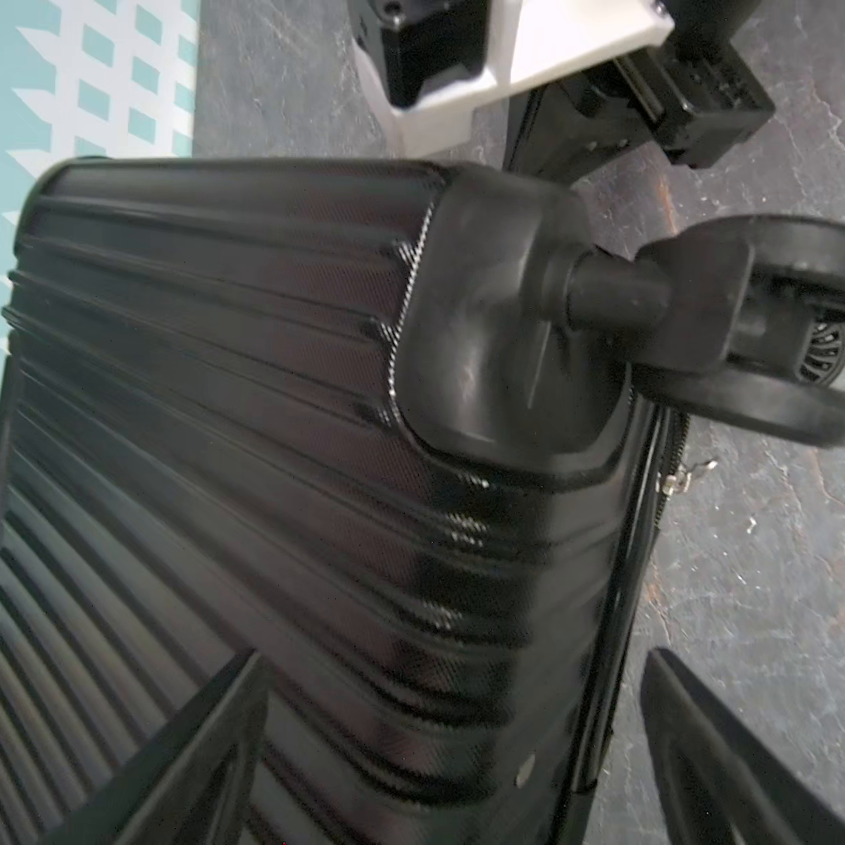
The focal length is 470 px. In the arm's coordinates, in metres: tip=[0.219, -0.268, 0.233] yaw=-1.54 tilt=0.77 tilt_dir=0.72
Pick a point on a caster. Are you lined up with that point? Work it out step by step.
Caster: pixel (793, 329)
Going straight down, the gripper lands at: (498, 642)
Offset right in the image ~ 0.065 m
Offset up in the image ~ 0.070 m
Image right, in the arm's axes = (cos(yaw), sin(yaw)) = (cos(-1.54), sin(-1.54)) = (0.031, -1.000)
Image up, in the arm's axes = (-sin(yaw), cos(yaw)) = (1.000, 0.031)
Move = offset right * image right + offset up * image up = 0.065 * (0.031, -1.000) + 0.070 * (1.000, 0.031) = (0.072, -0.063) m
Goal = tip + move = (0.219, -0.268) + (0.072, -0.063) = (0.291, -0.331) m
Length of the move = sqrt(0.072**2 + (-0.063)**2) = 0.096 m
Lined up (within 0.02 m)? 0.096 >= 0.02, so no
